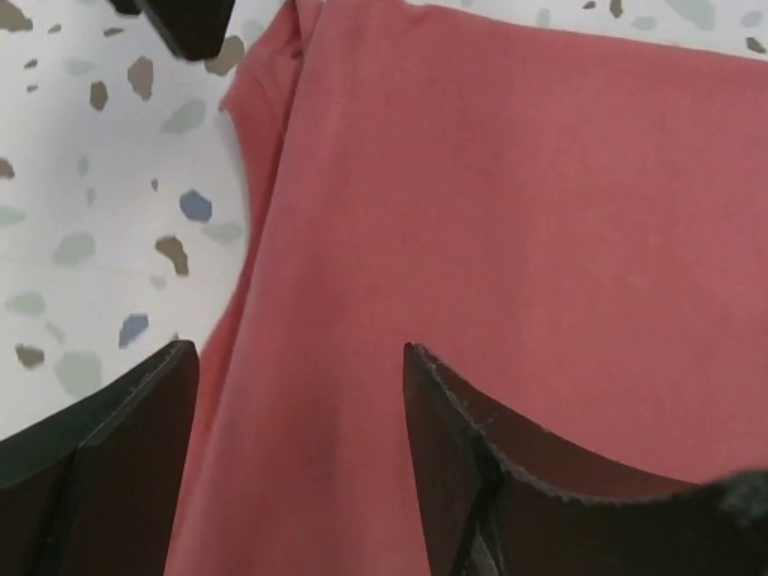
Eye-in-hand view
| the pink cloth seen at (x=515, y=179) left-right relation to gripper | Right |
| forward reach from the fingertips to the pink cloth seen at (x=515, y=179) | 9.7 cm |
